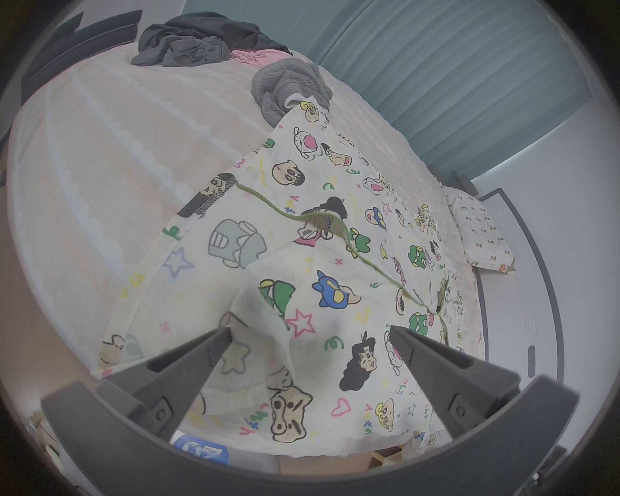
Q: How far into the scene is the spot at pixel (447, 143), counting from the camera? Roughly is fine.
A: approx. 1049 mm
Q: How far does the spot at pixel (371, 224) lie from the point of view of this shot? Roughly is fine.
A: approx. 233 mm
Q: So how far away from us is the spot at pixel (359, 158) in this picture? Roughly is fine.
A: approx. 277 mm
Q: how far away is the spot at pixel (447, 143) from the spot at pixel (158, 288)
Roughly is fine.
A: approx. 1885 mm
Q: Estimate the camera's range to the spot at pixel (192, 121). Roughly is fine.
A: approx. 151 mm
Q: Need depth of the spot at pixel (158, 288) from the camera. Roughly is fine.
A: approx. 89 mm
Q: What's the range from the camera to the spot at pixel (340, 167)? Roughly is fine.
A: approx. 248 mm
Q: If you measured straight from the spot at pixel (340, 167) to the spot at pixel (309, 204) with a ruler, what would you get? Roughly is fine.
A: approx. 111 mm
